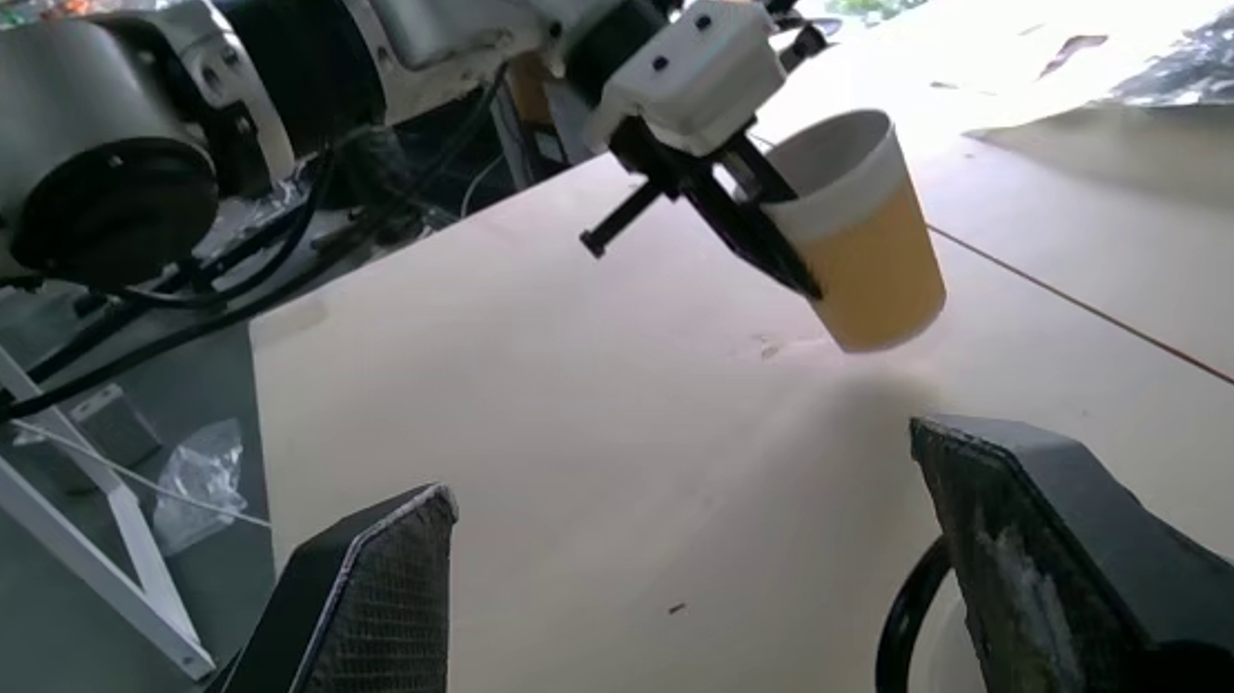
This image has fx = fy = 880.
What does the paper cup near x=854, y=223 measure across? I need it in cm.
About 5.2cm

what is distance of the paper cup near x=854, y=223 to the camera
I need it in cm.
About 34.4cm

Whats the length of the paper cup near x=854, y=223
I need it in cm.
About 9.9cm

